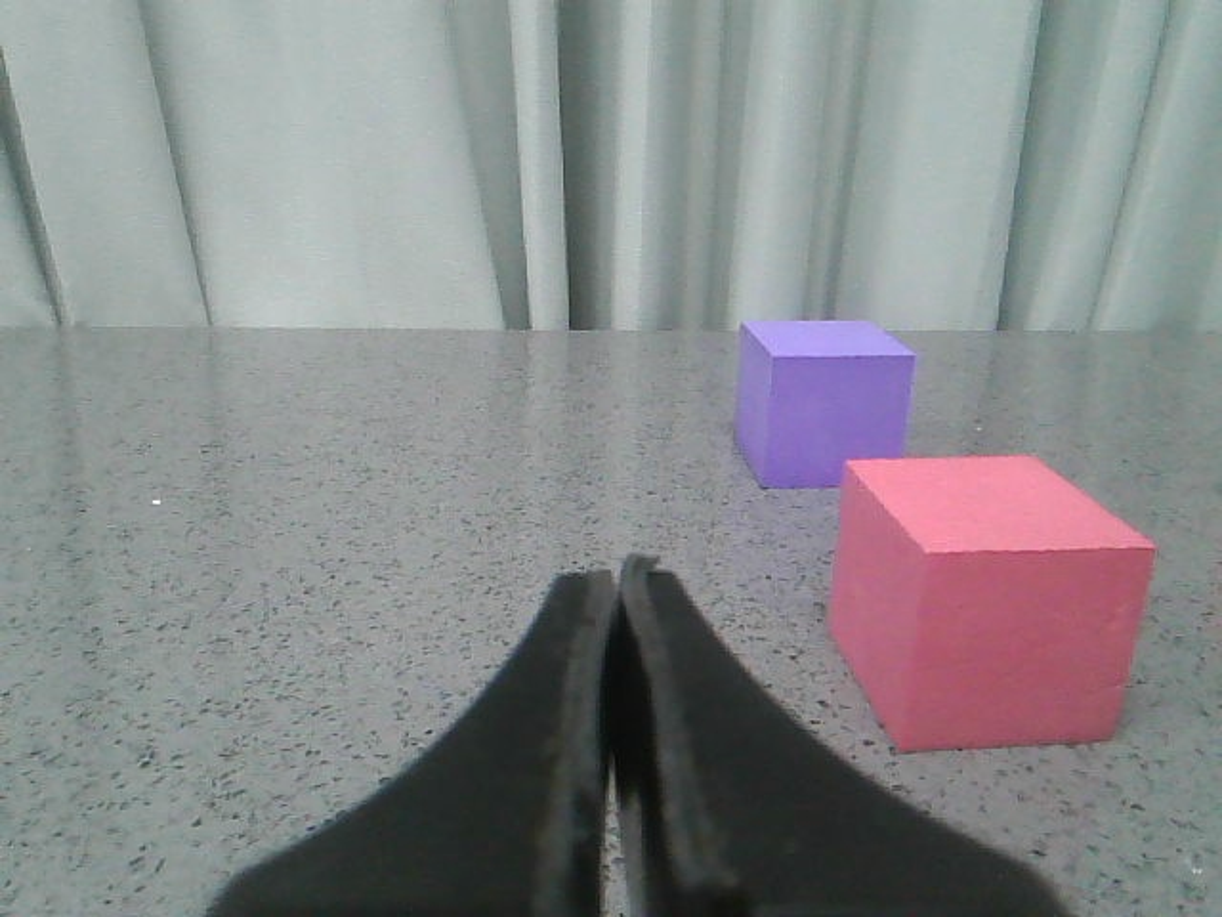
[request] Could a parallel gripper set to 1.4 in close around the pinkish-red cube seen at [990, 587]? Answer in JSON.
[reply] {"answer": false}
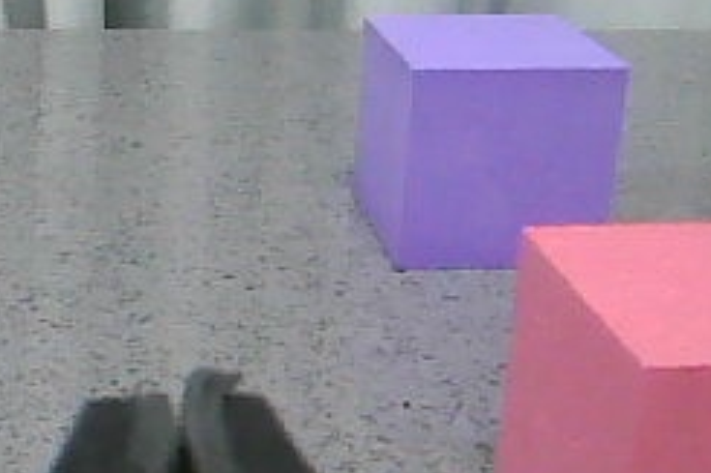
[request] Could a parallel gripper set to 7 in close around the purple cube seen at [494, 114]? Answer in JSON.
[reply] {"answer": true}
